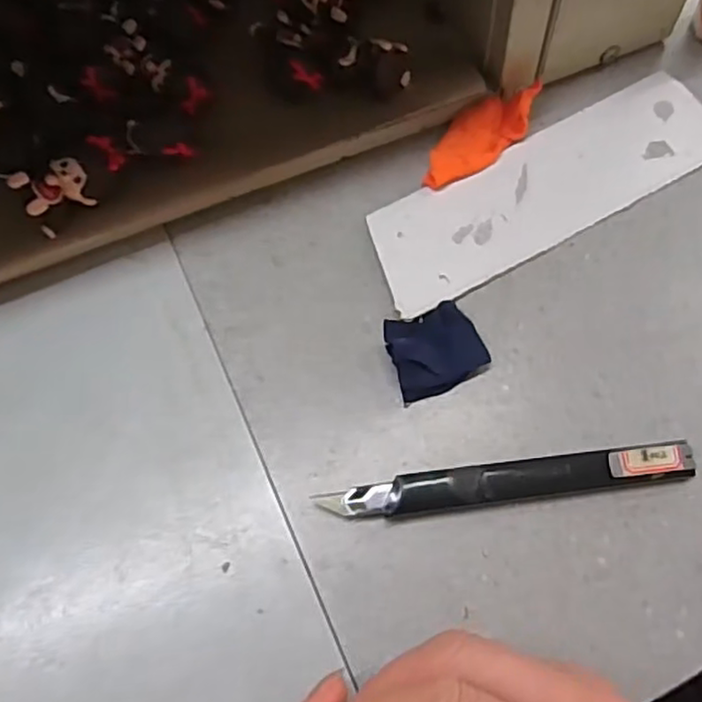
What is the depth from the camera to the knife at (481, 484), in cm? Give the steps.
Edges: (317, 506), (692, 458)
Real size parallel to the image plane ≈ 14.6 cm
Size in pixels = sqrt((692 - 317)^2 + (506 - 458)^2) = 378 px
Focal length ≈ 670 px
Distance = focal length * real size / size in pixels = 670 * 14.6 / 378 = 25.9 cm
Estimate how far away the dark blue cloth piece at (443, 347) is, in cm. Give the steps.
Edges: (392, 364), (479, 334)
Real size parallel to the image plane ≈ 3.8 cm
Size in pixels = sqrt((479 - 392)^2 + (364 - 334)^2) = 92 px
Distance = focal length * real size / size in pixels = 670 * 3.8 / 92 = 27.7 cm
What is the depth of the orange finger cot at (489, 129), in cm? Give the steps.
Edges: (422, 183), (542, 85)
Real size parallel to the image plane ≈ 7.3 cm
Size in pixels = sqrt((542 - 422)^2 + (183 - 85)^2) = 155 px
Distance = focal length * real size / size in pixels = 670 * 7.3 / 155 = 31.6 cm
